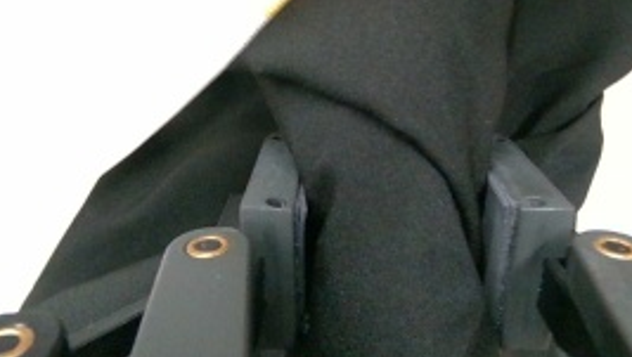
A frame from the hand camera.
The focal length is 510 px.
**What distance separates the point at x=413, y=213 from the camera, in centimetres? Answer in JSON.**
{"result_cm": 8.5}

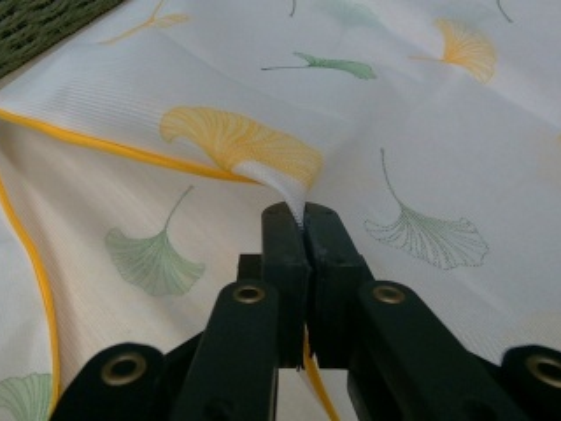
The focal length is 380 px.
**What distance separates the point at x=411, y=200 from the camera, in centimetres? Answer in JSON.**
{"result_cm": 21.1}

